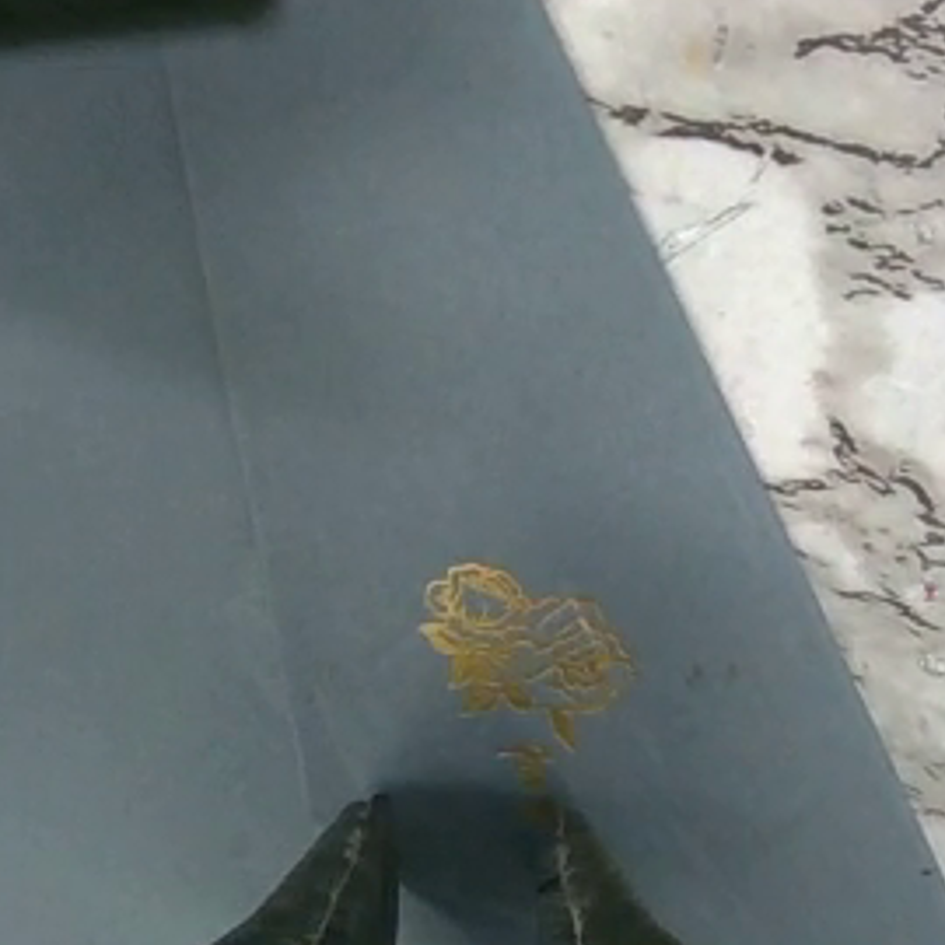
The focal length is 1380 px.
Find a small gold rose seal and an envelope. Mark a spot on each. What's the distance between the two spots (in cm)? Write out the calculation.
Small gold rose seal: at (523, 649), depth ≈ 14.5 cm
Envelope: at (379, 379), depth ≈ 13.6 cm
Gap across the image ≈ 3.0 cm
Depth gap = 14.5 − 13.6 = 0.9 cm
Straight-line distance = √(gap across the image² + depth gap²) = √(3.0² + 0.9²) = 3.1 cm
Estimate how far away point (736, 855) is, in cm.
15.1
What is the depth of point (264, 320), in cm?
13.6
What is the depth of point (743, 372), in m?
0.131
